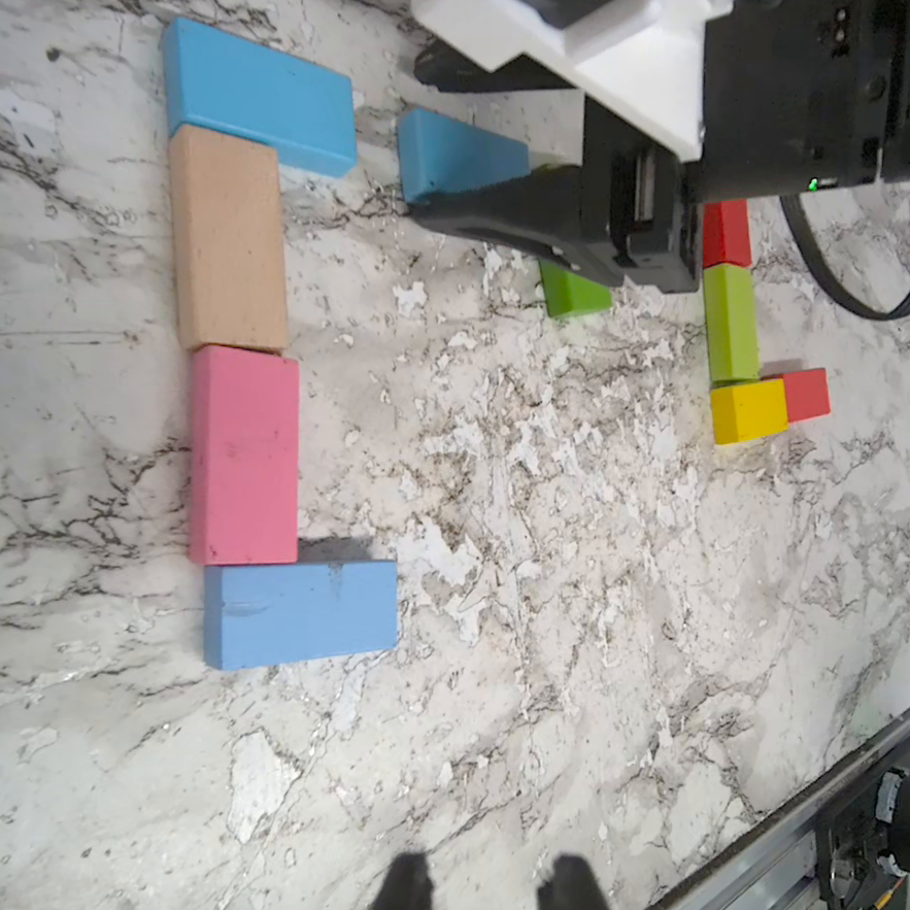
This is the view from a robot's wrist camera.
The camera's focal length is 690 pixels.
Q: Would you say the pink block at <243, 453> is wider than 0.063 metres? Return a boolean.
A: false
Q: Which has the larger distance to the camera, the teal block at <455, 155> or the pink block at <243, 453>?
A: the teal block
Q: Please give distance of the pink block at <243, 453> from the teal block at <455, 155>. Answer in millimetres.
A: 140 millimetres
